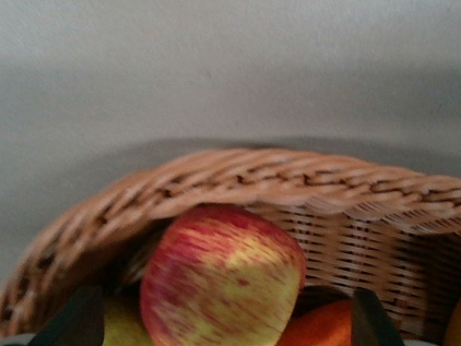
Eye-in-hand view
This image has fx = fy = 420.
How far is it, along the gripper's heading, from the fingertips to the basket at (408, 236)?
8.0 centimeters

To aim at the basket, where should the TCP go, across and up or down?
right 9.9 centimeters, then up 0.8 centimeters

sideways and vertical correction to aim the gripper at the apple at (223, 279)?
left 0.2 centimeters, then up 1.4 centimeters

